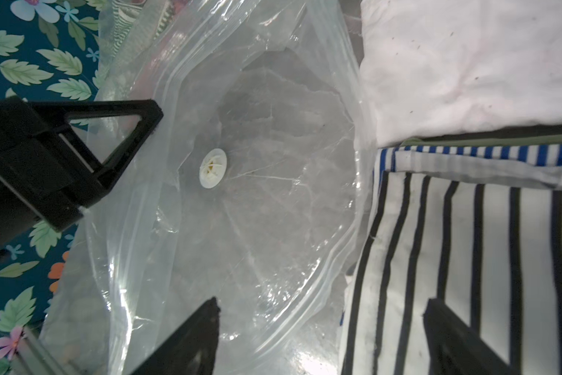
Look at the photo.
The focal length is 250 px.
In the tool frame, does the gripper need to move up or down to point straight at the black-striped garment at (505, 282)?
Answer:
In gripper coordinates, the vertical direction toward the black-striped garment at (505, 282) is down.
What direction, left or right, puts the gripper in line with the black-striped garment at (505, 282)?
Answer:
Relative to my fingers, the black-striped garment at (505, 282) is on my right.
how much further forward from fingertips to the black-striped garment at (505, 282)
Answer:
To be level with the black-striped garment at (505, 282), the gripper must still advance 35 mm.
